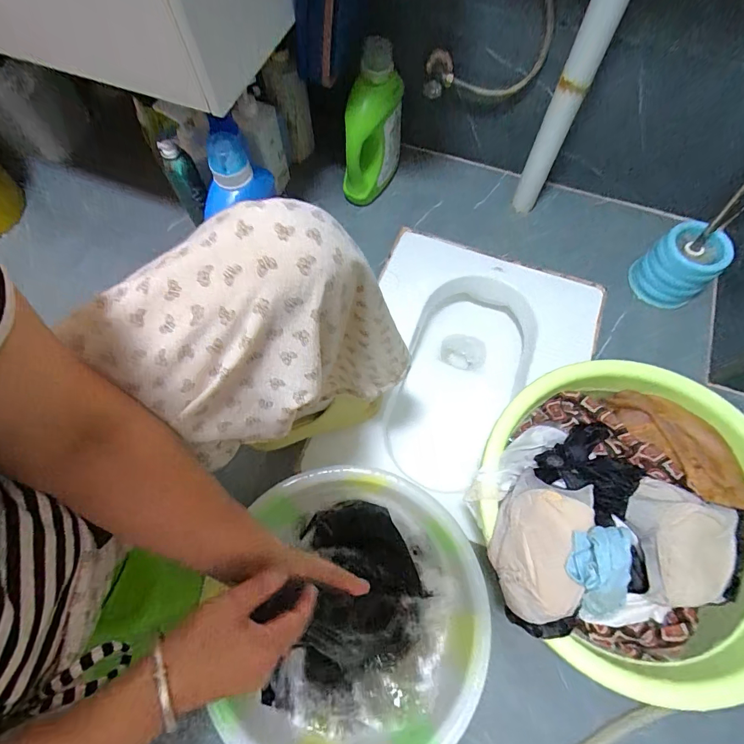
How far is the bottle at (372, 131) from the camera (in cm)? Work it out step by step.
Endpoints: (377, 35), (367, 205)
Real span ≈ 31.5 cm
Apparent span = √((377 − 367)² + (205 − 35)²) = 170 px
Focal length ≈ 400 px
Distance from the camera = focal length × real span ÷ apparent span = 400 × 31.5 ÷ 170 = 74.1 cm
